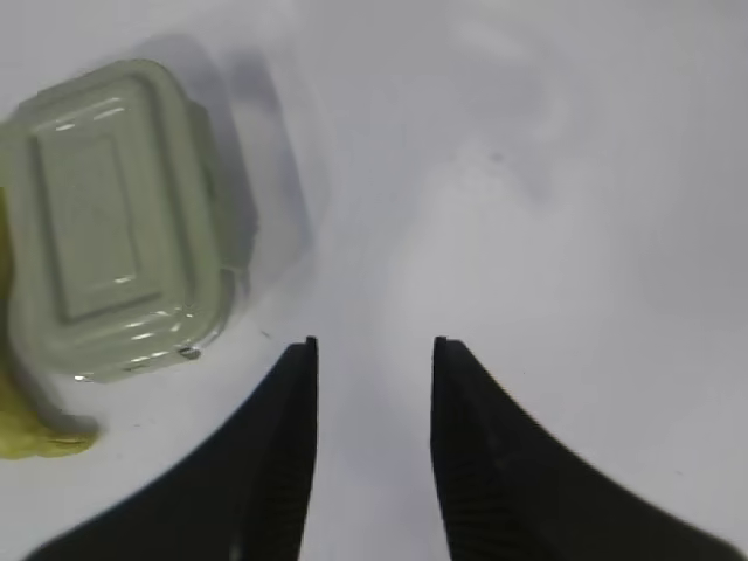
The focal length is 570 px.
### State the distance between the gripper fingertips and the lunch box at <111, 223>.
(a) 69.3cm
(b) 29.5cm
(c) 45.2cm
(d) 19.2cm
d

